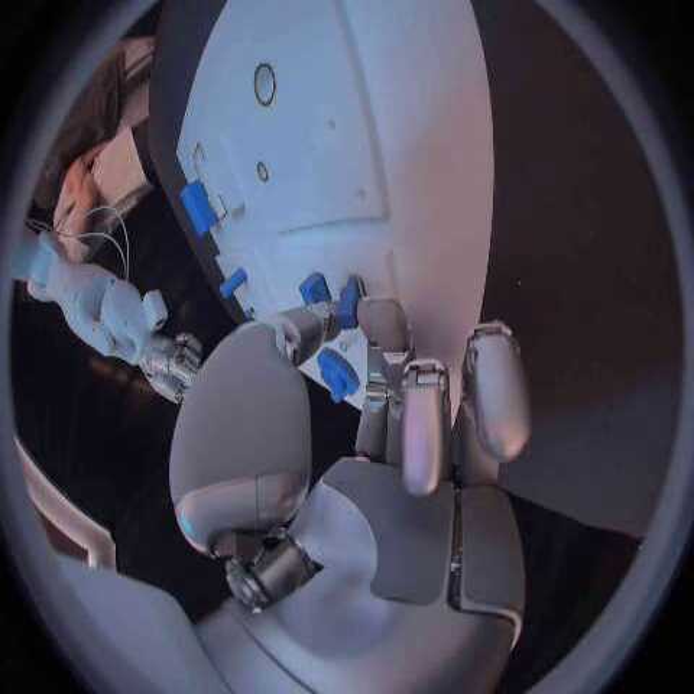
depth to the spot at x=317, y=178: 0.09 meters
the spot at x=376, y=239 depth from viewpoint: 0.10 meters
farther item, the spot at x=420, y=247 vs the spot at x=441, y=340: the spot at x=441, y=340
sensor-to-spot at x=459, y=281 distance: 0.09 meters
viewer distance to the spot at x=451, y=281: 0.09 meters
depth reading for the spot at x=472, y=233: 0.07 meters
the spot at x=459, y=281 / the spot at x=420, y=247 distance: 0.02 meters
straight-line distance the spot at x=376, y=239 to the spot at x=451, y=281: 0.04 meters
